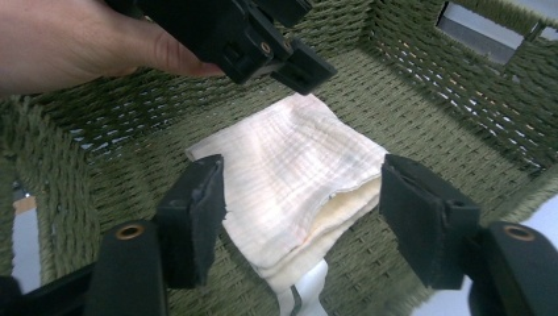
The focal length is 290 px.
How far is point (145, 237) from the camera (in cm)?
6.4
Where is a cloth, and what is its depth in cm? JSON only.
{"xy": [303, 163], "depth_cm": 24.6}
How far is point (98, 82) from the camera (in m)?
0.24
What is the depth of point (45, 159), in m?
0.21
